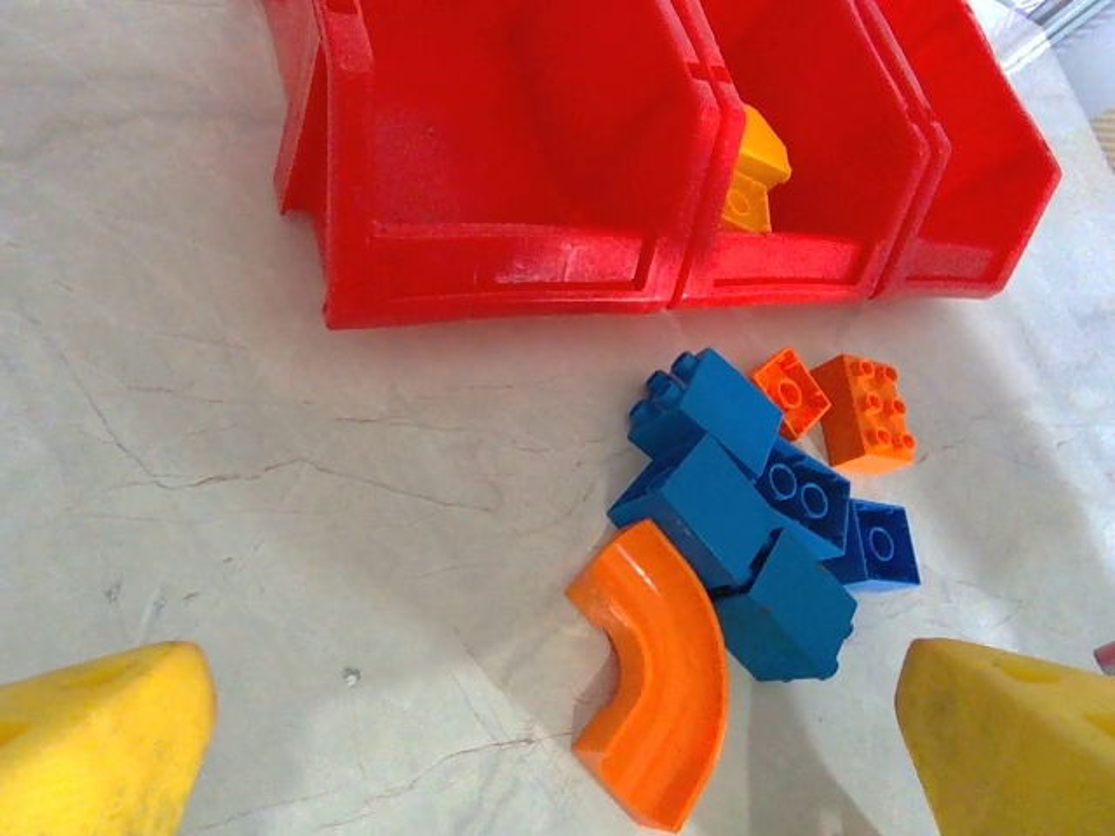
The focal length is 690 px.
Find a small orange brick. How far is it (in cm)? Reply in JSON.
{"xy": [784, 378], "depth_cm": 28.5}
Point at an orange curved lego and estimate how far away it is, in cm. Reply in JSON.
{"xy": [652, 741], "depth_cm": 19.8}
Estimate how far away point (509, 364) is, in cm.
23.8
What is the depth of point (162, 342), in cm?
18.6
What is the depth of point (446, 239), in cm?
18.5
